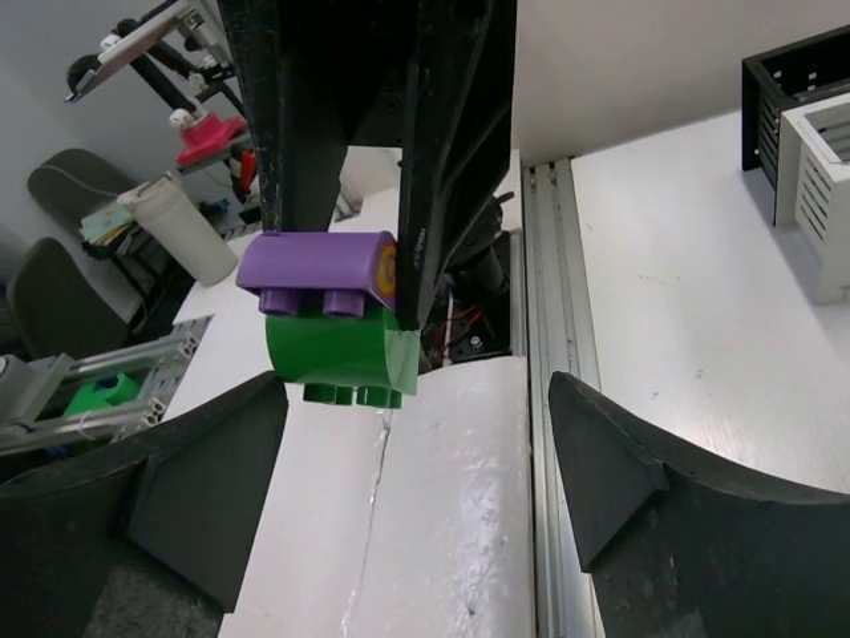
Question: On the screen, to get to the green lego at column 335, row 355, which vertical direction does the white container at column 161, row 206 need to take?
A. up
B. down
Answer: B

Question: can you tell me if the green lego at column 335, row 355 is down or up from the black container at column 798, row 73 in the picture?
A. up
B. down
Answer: B

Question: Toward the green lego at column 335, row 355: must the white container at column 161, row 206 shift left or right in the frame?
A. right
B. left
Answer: A

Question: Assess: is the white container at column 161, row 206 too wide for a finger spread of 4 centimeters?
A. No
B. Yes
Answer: B

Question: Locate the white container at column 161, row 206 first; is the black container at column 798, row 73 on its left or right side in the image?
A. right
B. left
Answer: A

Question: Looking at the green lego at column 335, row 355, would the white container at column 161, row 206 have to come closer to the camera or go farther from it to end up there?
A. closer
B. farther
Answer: A

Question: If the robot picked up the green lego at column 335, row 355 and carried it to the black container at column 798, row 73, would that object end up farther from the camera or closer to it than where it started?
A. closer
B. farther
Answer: B

